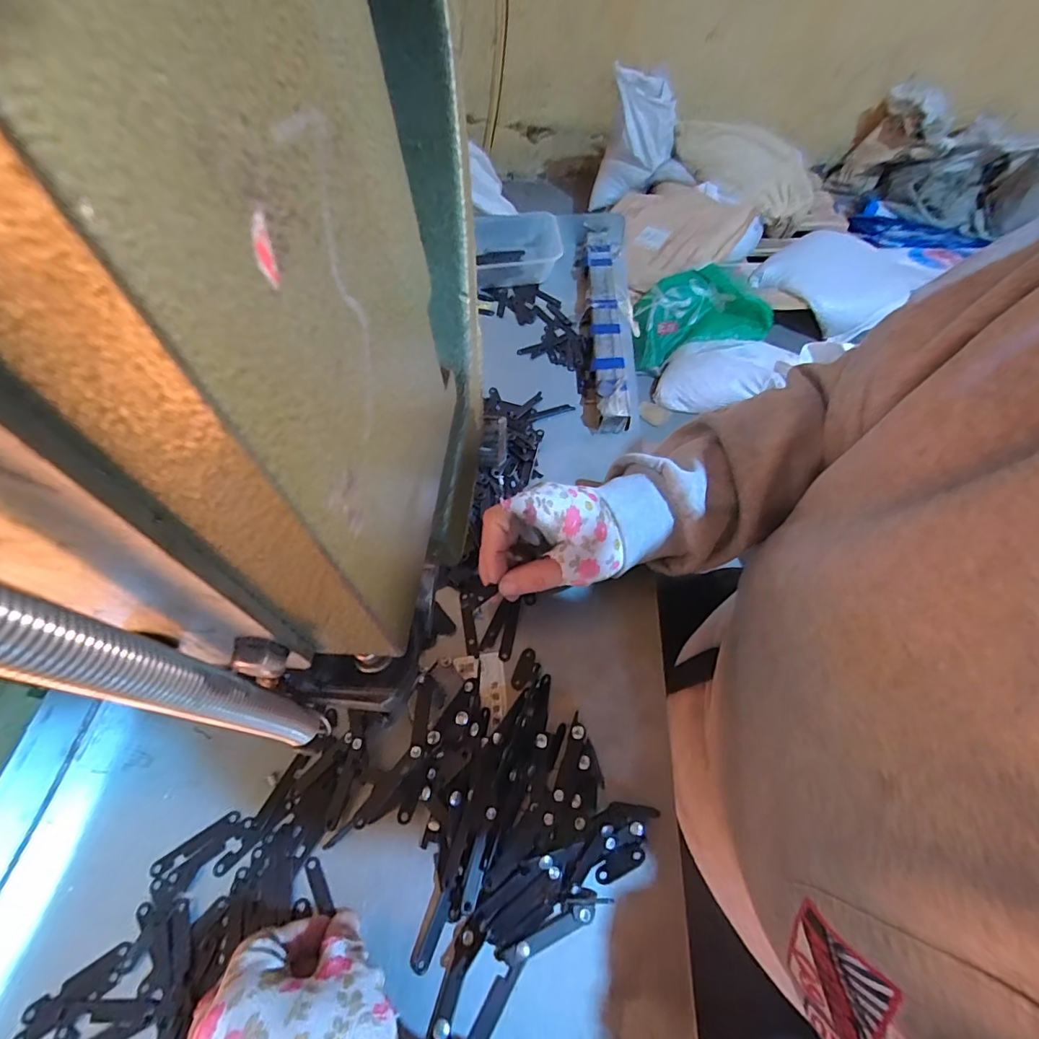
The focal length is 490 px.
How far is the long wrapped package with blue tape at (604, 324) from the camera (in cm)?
55.2
